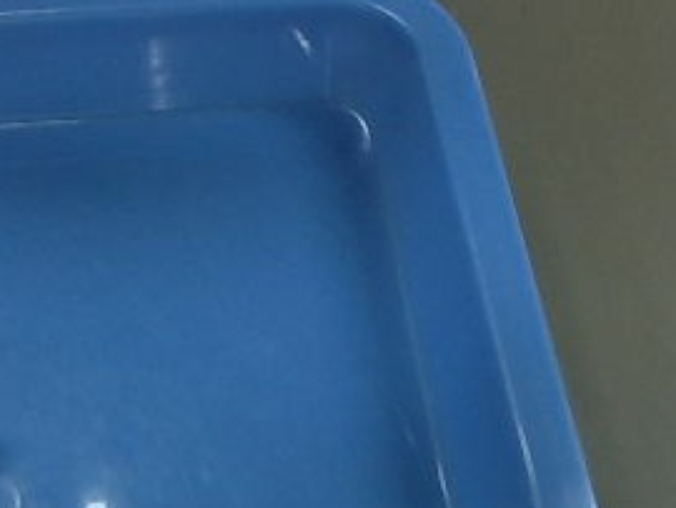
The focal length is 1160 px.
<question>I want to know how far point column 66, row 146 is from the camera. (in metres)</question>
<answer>Its depth is about 0.327 m.</answer>
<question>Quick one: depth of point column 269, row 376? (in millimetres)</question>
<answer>Approximately 290 mm.</answer>
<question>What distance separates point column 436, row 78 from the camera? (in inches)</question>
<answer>Estimated at 12.2 in.</answer>
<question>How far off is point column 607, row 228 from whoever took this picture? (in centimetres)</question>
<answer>Roughly 32.7 cm.</answer>
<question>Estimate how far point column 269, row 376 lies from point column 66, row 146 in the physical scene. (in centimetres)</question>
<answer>Roughly 9.2 cm in a straight line.</answer>
